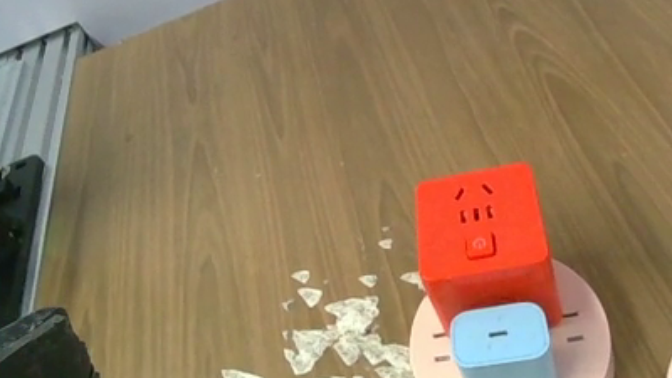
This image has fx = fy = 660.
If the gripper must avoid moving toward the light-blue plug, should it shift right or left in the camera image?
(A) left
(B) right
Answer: A
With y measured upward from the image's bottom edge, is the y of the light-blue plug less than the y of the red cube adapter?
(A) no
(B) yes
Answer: B
